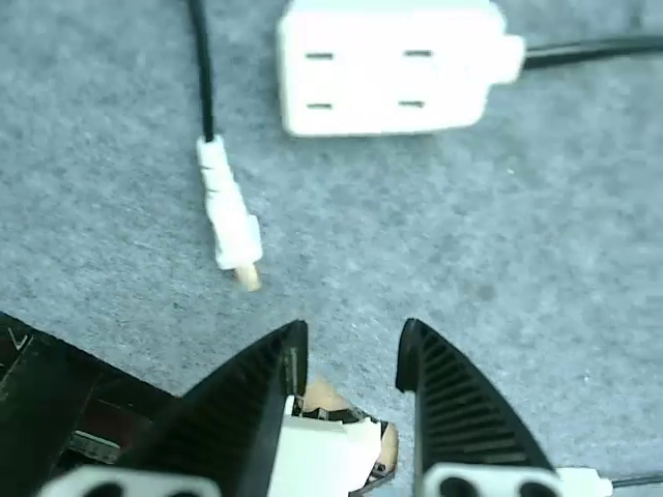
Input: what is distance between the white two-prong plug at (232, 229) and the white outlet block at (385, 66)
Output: About 2.9 inches.
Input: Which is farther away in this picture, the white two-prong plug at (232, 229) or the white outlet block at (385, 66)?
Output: The white two-prong plug.
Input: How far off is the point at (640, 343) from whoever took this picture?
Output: About 7.9 inches.
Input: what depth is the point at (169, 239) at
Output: About 6.7 inches.
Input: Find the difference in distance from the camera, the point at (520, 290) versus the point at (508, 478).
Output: About 4.2 inches.
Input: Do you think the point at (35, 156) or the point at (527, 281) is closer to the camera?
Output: The point at (35, 156).
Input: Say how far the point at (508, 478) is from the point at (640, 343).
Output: About 6.4 inches.
